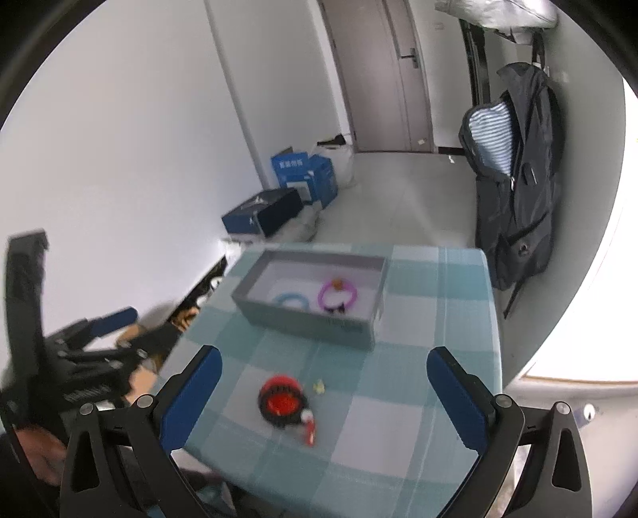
The image puts the point at (336, 320) at a depth of 24.6 cm.
The camera's distance to the point at (255, 231) comes out to 107.8 cm.
Measured point to point, the point at (298, 66) and the point at (266, 466) are 221.6 cm apart.
Between the point at (182, 308) and the point at (266, 466), the one lying at greater depth is the point at (182, 308).
The distance from the point at (216, 235) to the point at (208, 180) is 28.3 cm.
